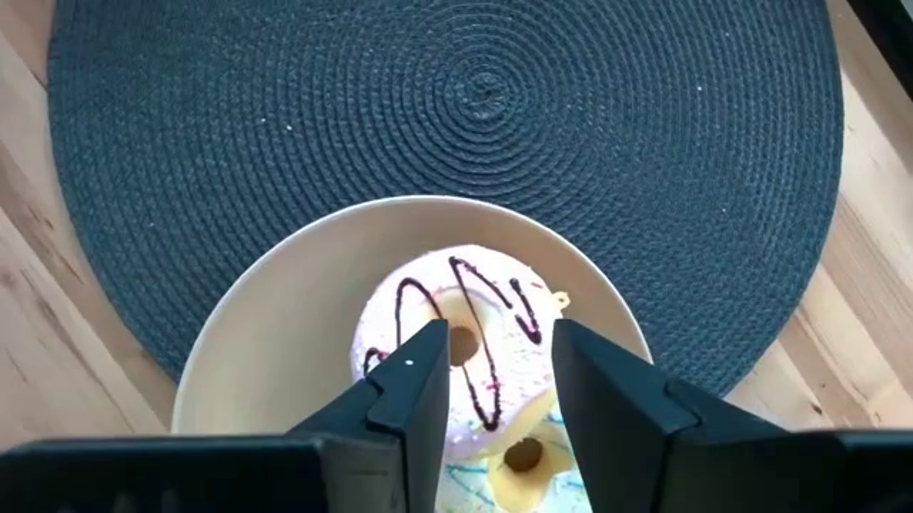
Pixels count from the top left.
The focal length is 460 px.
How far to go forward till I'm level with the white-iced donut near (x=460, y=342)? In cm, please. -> Roughly 5.8 cm ahead of the tips.
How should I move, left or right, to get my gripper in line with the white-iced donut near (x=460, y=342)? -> Left, judging by the image.
